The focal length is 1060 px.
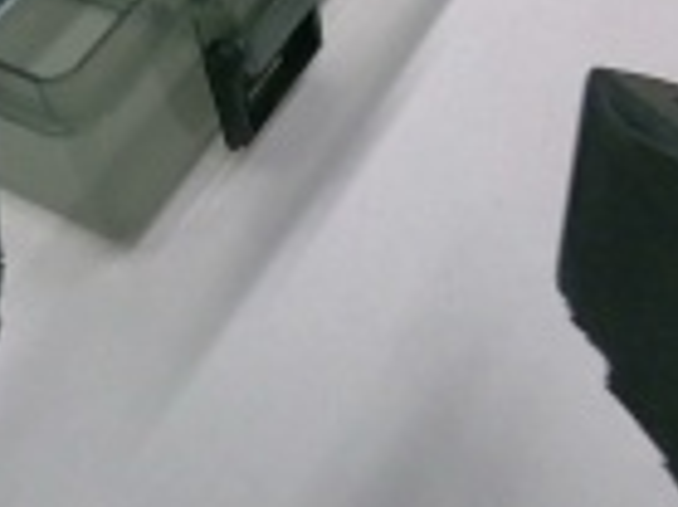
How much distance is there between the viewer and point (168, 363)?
0.533 feet

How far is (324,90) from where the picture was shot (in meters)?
0.19

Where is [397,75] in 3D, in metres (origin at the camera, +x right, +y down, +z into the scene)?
(0.010, -0.032, 0.192)

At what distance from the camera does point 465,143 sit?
0.18 metres

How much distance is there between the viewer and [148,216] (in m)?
0.18

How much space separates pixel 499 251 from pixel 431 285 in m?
0.01

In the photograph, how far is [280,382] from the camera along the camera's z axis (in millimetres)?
159

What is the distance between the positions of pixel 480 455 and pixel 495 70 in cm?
7.3

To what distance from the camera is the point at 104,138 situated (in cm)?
15.6

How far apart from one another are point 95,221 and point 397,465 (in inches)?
2.46

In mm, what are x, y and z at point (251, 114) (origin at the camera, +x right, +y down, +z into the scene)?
(-15, -24, 178)

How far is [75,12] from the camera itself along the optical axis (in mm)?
209

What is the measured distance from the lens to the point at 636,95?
0.10 metres

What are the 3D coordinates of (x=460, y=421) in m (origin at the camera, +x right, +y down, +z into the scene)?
(0.016, 0.023, 0.154)

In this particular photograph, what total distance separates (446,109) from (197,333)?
0.194 ft

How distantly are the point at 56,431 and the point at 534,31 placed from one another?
0.11m

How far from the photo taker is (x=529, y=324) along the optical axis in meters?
0.16
